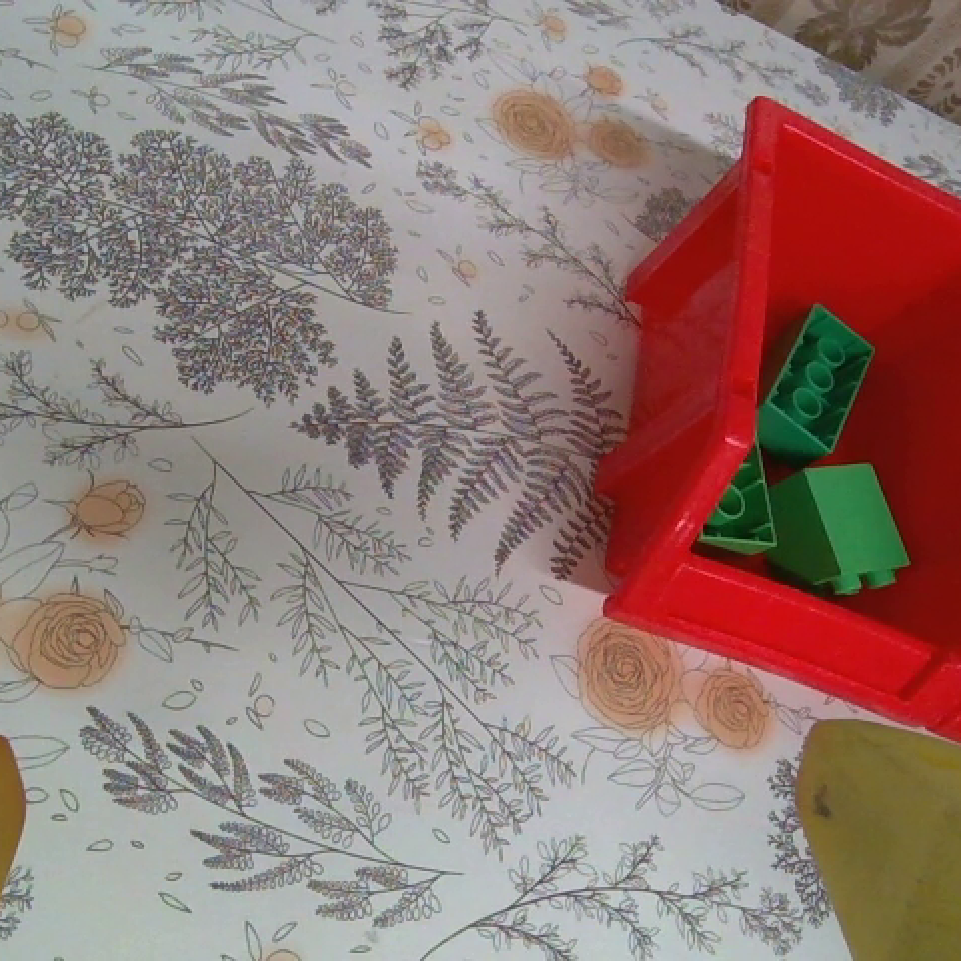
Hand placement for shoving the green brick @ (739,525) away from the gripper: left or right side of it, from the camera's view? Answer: left
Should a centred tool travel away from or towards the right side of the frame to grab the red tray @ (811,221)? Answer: towards
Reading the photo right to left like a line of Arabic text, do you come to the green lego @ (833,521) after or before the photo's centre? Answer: before
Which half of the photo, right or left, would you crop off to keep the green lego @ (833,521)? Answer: left
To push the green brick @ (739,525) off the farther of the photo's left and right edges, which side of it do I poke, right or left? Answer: right
